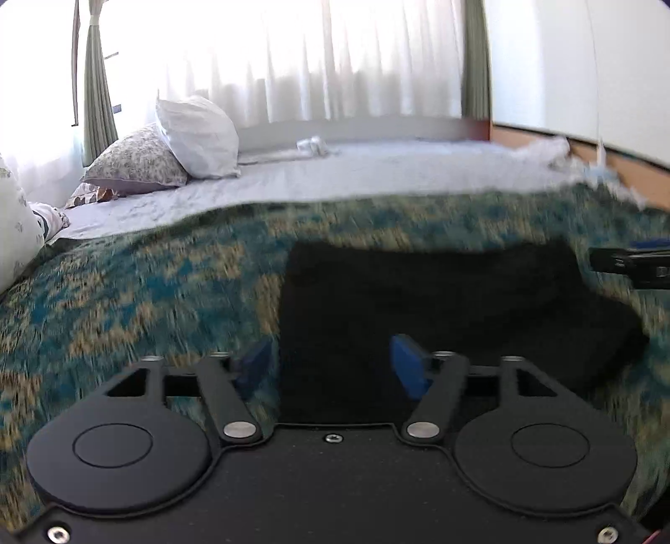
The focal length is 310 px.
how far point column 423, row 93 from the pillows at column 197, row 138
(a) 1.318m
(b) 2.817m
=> (a) 1.318m
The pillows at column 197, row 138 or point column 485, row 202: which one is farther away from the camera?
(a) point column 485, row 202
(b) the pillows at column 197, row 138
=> (b) the pillows at column 197, row 138
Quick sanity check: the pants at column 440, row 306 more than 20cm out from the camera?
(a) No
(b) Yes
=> (b) Yes
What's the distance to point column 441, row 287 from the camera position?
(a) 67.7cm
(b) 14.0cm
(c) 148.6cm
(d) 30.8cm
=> (d) 30.8cm
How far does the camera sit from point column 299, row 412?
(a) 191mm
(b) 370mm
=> (a) 191mm
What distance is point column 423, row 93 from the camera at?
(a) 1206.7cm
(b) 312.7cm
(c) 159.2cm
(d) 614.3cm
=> (c) 159.2cm
